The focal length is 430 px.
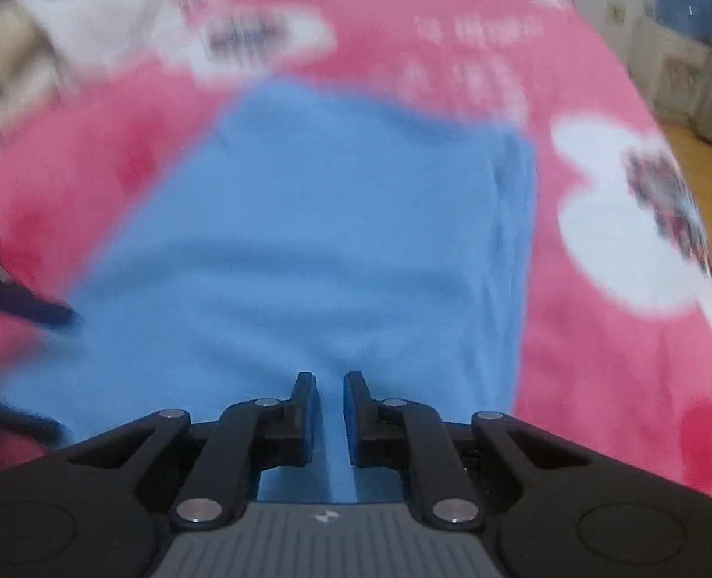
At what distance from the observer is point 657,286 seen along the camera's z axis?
7.49 inches

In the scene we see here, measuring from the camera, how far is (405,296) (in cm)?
18.2

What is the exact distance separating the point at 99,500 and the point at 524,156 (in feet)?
0.859

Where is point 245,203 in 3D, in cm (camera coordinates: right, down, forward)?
(-5.9, -4.6, 22.5)

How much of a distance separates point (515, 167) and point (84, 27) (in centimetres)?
54.9

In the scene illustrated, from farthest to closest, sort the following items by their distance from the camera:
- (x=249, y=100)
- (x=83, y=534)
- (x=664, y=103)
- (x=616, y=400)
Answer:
(x=664, y=103)
(x=249, y=100)
(x=616, y=400)
(x=83, y=534)

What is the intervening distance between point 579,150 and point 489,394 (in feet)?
0.692

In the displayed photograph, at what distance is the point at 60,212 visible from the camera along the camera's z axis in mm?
277

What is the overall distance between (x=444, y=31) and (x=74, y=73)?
1.521 feet

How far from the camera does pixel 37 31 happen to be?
38.3 cm

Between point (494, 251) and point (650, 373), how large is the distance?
9.4cm

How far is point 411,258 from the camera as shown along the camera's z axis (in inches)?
7.61

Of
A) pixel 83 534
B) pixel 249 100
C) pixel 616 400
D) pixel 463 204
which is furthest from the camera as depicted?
pixel 249 100

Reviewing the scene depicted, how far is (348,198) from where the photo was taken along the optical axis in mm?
219

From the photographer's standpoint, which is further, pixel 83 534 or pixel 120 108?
pixel 120 108

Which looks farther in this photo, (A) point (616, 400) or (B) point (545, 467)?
(A) point (616, 400)

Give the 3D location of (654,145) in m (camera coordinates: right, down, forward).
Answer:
(0.246, -0.116, 0.280)

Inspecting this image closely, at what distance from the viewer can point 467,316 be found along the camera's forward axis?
17.3cm

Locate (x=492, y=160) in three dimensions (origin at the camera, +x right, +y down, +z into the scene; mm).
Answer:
(76, -71, 225)

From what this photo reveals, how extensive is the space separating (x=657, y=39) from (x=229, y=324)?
174.8 cm

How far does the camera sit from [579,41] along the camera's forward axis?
1.443ft

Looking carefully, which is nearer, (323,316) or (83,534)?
(83,534)

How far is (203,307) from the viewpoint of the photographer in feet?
0.623
